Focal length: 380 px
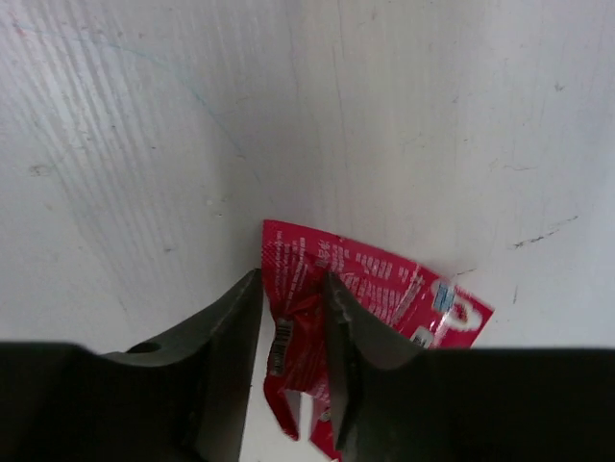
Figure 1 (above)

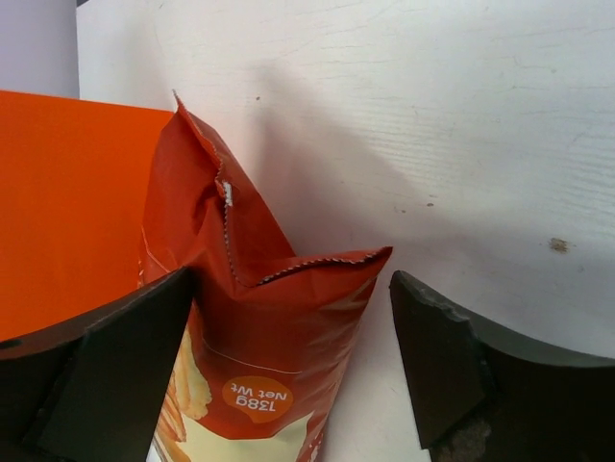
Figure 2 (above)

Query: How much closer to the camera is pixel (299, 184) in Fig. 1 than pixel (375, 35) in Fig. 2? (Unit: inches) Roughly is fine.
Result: 2
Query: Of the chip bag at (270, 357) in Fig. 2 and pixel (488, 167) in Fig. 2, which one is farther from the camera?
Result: pixel (488, 167) in Fig. 2
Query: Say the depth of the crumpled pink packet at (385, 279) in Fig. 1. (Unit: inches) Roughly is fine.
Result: 6
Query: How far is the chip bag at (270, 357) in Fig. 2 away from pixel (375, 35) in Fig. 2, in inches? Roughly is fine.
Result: 6
